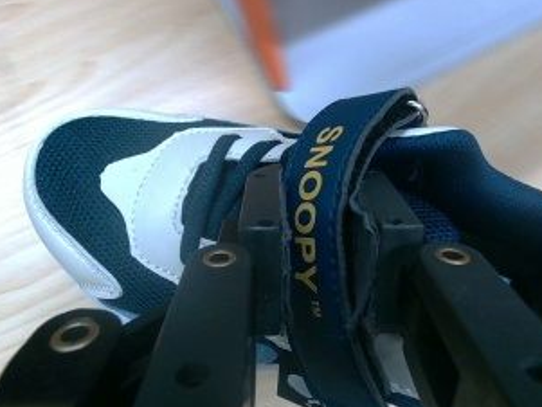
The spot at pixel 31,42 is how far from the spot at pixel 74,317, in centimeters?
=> Roughly 25 cm.
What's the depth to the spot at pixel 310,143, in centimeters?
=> Roughly 10 cm.
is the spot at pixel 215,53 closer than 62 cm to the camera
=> Yep.
